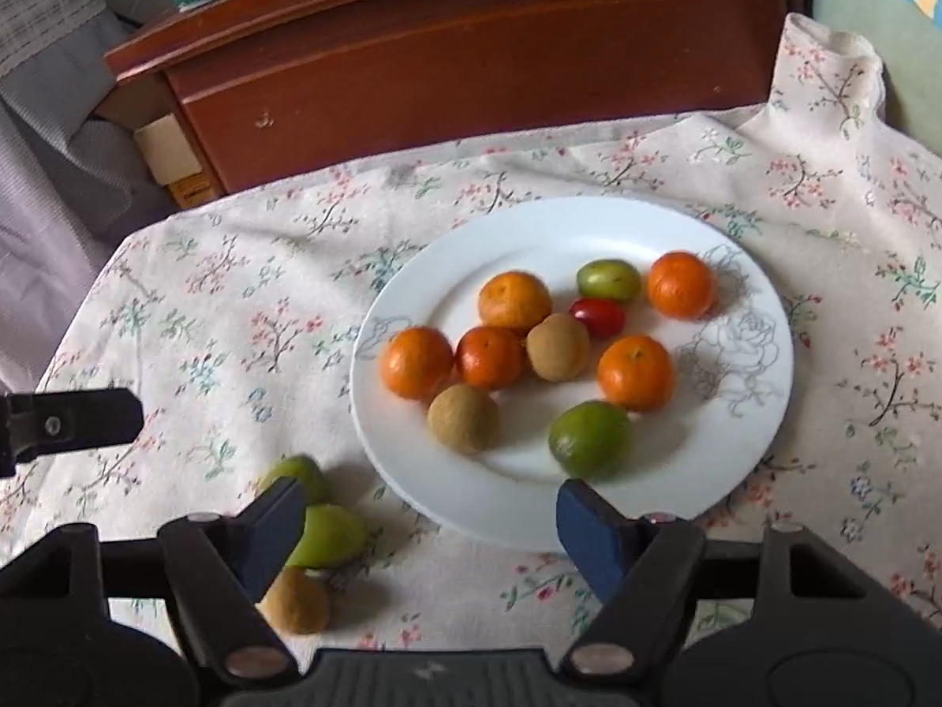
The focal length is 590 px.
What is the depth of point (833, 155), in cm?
29.2
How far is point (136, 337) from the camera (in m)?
0.378
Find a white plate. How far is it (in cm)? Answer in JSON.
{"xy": [697, 448], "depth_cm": 21.1}
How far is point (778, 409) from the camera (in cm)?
20.5
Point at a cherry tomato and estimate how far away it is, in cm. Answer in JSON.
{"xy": [600, 316], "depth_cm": 25.5}
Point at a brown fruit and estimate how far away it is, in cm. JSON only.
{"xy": [561, 342], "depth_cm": 24.5}
